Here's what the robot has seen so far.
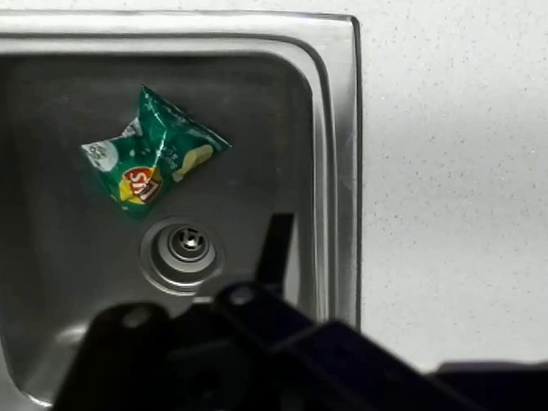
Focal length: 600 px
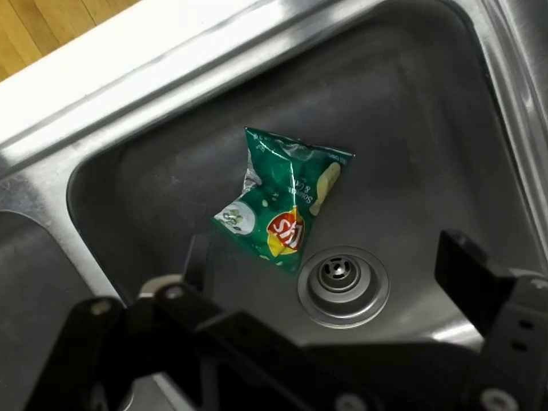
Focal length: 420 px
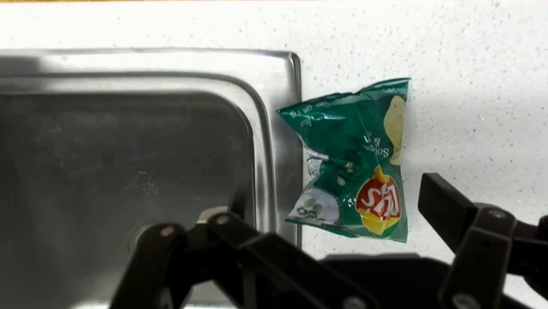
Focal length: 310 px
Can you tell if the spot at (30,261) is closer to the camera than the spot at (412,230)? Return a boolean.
false
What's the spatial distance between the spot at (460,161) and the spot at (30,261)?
~23.8 in
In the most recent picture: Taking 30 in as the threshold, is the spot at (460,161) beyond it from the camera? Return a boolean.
false
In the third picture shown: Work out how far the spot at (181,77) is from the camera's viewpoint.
Roughly 11.6 in.
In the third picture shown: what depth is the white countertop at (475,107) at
About 11.6 in.
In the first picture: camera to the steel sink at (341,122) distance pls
About 23.6 in from the camera.
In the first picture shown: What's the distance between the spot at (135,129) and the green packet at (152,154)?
About 2.2 in, straight-line.
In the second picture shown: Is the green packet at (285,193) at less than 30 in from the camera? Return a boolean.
true
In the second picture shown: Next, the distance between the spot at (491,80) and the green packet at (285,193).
Roughly 7.9 in.
